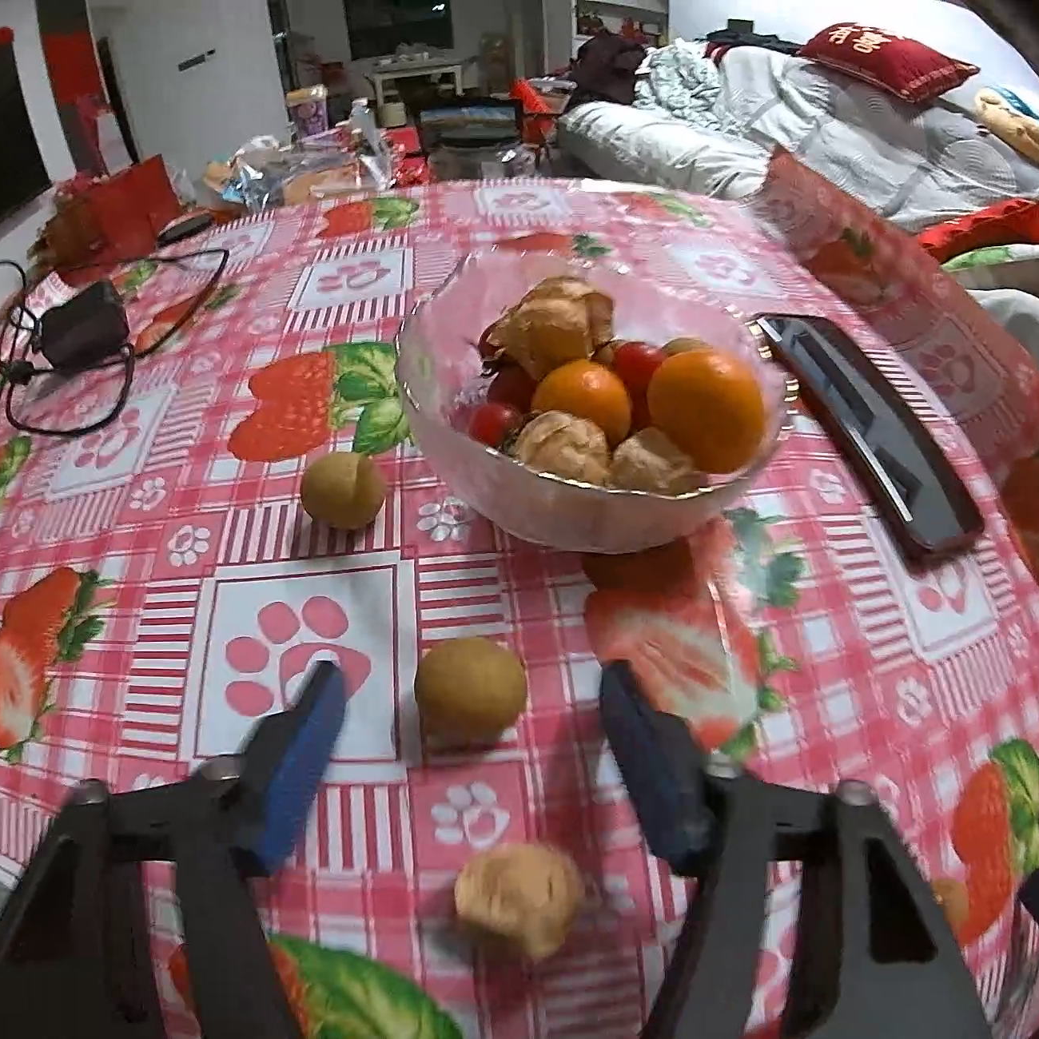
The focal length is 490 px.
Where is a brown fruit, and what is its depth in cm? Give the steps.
Position in the image: (469, 691)
Opposite edges: (416, 701), (528, 684)
Apparent span = √((528 − 416)² + (701 − 684)²) = 113 px
Real span ≈ 2.7 cm
Depth = focal length × real span / apparent span = 490 × 2.7 / 113 = 11.7 cm
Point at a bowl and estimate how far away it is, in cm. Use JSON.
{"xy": [450, 431], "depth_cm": 11.5}
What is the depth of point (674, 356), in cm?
11.8
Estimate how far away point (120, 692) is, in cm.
13.0
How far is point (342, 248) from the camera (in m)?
0.296
